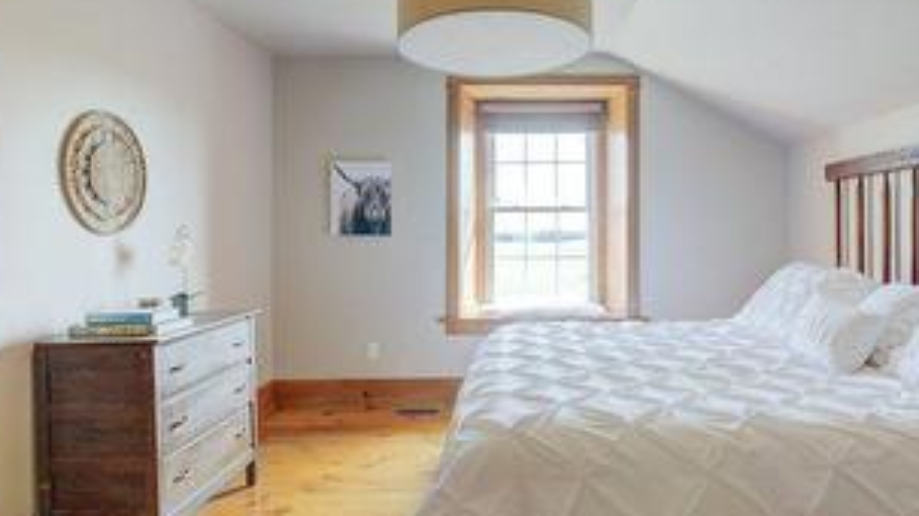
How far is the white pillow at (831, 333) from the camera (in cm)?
236.3
